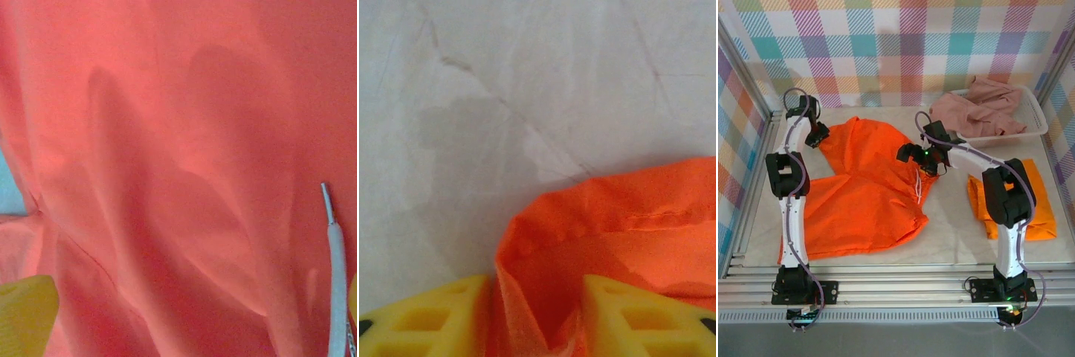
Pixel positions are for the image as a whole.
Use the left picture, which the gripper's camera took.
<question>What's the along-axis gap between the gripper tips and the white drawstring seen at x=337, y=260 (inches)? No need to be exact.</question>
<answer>Around 1 in</answer>
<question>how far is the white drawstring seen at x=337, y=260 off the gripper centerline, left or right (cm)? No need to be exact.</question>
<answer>Right 6 cm</answer>
